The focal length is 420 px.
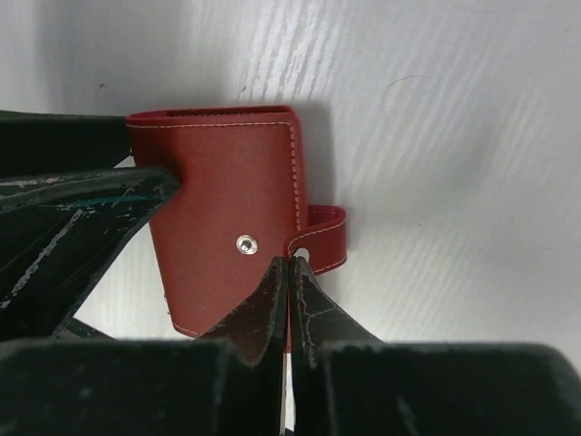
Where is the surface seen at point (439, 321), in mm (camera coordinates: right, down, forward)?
(63, 43, 177)

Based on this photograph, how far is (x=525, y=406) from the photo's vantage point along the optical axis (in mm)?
31

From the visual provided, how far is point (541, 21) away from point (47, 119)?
0.175 m

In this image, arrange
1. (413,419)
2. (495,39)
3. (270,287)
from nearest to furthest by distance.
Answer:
1. (413,419)
2. (270,287)
3. (495,39)

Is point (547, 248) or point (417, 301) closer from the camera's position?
point (547, 248)

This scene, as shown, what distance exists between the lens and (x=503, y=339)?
170 mm

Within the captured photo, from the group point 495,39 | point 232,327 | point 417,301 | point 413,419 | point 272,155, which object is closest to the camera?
point 413,419

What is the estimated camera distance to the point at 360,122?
15.6 cm

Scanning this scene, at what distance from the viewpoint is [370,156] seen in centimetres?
16.0

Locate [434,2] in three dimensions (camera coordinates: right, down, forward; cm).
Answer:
(4.6, -6.8, 13.3)

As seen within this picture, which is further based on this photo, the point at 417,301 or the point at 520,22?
the point at 417,301

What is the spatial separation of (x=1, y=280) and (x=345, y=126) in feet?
0.425

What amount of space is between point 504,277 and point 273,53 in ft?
0.398

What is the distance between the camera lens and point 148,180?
156 mm

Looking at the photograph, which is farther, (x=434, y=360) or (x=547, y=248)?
(x=547, y=248)

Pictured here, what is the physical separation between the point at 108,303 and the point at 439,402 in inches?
9.85

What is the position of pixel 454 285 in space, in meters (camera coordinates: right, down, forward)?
(0.066, 0.027, 0.169)

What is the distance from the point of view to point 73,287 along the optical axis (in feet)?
0.510

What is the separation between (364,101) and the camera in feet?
0.499

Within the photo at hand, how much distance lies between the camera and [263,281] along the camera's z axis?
11.8 centimetres

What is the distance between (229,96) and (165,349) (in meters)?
0.149

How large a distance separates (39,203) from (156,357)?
0.122m

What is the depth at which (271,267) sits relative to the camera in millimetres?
130
